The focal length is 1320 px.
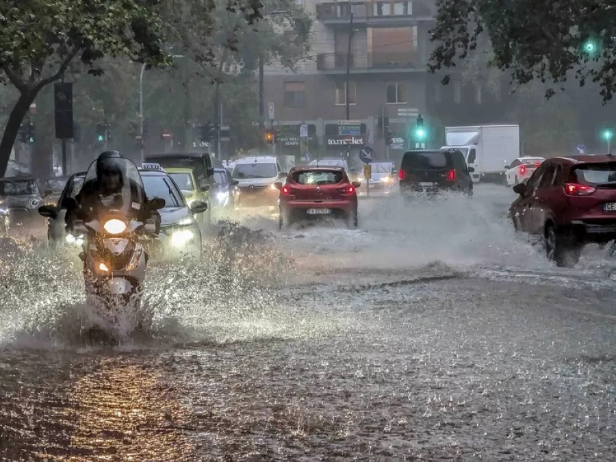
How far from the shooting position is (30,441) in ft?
22.8

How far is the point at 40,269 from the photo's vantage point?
1805 centimetres

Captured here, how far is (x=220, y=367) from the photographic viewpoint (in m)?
9.52

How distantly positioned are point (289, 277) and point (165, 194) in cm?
238

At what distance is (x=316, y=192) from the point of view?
95.3 ft

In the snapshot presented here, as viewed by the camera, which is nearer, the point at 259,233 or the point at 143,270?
the point at 143,270

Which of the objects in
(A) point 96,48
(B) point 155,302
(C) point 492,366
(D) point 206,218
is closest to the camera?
(C) point 492,366

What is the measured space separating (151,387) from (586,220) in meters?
10.7

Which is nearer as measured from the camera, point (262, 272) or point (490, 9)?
point (262, 272)

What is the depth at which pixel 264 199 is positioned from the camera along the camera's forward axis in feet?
144

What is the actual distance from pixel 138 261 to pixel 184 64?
6598 centimetres

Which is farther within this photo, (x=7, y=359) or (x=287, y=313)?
(x=287, y=313)

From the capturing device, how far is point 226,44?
32.7 m

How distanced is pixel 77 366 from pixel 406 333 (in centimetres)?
313

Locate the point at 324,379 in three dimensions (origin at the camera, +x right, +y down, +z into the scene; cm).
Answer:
(11, 100, 895)

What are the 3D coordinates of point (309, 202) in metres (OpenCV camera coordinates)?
(0.04, -0.61, 28.99)

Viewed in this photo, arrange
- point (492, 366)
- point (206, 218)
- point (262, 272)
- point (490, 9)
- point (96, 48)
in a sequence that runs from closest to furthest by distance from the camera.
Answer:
1. point (492, 366)
2. point (262, 272)
3. point (206, 218)
4. point (490, 9)
5. point (96, 48)

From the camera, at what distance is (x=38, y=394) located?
8424 mm

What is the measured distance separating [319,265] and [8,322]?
8056 mm

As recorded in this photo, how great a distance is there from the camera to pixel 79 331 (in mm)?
11069

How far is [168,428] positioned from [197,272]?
932 cm

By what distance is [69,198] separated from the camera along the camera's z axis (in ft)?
36.3

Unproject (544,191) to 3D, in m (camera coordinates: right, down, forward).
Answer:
(3.48, -0.58, 19.44)
